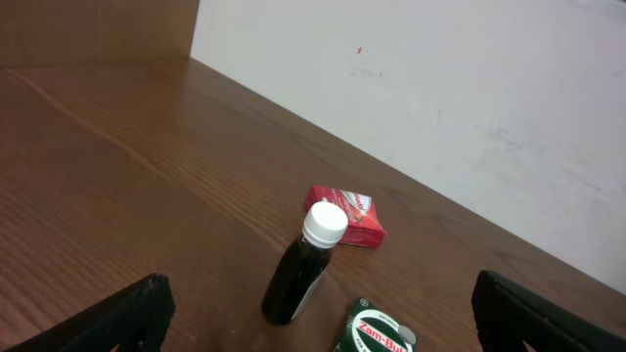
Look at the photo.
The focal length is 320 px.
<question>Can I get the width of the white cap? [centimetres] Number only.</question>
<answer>2.9</answer>
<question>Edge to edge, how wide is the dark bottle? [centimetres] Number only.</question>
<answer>3.1</answer>
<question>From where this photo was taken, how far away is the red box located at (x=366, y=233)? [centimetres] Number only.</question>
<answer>37.5</answer>
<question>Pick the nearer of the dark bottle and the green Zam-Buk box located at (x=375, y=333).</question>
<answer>dark bottle</answer>
